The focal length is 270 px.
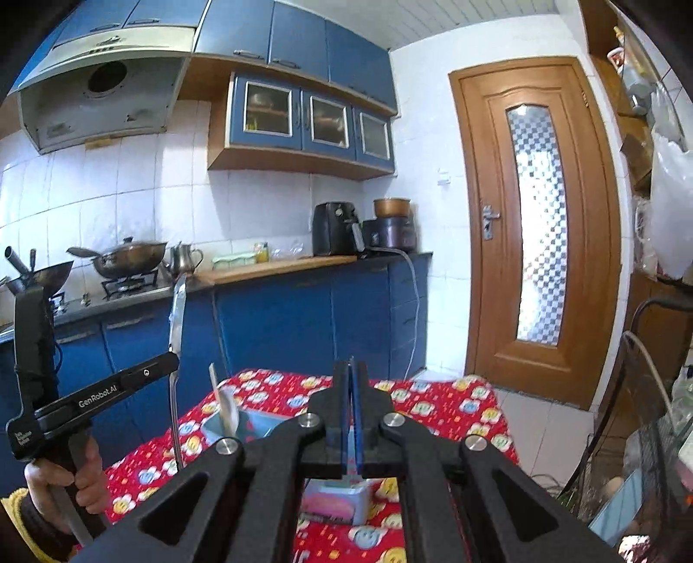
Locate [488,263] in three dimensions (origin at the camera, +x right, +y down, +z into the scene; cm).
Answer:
(77.2, -20.5, 129.8)

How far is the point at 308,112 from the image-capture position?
107.3 cm

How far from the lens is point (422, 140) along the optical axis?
1393 mm

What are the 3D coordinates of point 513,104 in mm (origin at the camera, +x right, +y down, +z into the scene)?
(899, -1062, 921)

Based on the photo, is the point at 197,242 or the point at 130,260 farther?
the point at 197,242

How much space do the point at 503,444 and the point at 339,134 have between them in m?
1.470

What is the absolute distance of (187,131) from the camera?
0.952 meters

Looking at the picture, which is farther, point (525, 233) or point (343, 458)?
point (525, 233)

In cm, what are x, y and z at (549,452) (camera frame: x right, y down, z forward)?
(90.0, 67.4, 77.9)

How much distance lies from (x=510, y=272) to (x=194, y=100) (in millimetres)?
1917

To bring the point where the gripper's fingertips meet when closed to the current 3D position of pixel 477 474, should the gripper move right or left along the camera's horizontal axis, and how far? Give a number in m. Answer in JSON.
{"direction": "right", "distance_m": 0.033}

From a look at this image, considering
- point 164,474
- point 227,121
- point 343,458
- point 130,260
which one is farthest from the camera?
point 227,121

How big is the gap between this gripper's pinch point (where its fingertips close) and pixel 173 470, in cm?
36.7

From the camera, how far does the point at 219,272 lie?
916 mm

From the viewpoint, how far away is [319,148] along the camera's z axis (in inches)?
45.44

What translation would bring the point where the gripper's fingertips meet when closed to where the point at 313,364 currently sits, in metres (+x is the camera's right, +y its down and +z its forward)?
(-0.140, 0.220, 0.929)

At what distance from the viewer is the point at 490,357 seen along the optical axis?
4.524 feet

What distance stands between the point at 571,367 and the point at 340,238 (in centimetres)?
142.5

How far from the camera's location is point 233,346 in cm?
81.0

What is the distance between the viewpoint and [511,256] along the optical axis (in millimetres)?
1194

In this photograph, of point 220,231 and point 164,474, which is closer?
point 164,474

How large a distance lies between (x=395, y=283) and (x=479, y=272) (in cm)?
49.0

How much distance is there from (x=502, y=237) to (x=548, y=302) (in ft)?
1.385

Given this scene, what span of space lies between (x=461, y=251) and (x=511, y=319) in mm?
480

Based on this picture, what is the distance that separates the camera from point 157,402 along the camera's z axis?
0.631 metres

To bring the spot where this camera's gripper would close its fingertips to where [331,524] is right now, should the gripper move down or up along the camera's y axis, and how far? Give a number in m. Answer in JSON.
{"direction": "down", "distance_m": 0.215}

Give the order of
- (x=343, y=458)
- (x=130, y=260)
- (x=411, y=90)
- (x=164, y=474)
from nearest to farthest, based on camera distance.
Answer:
(x=343, y=458), (x=164, y=474), (x=130, y=260), (x=411, y=90)
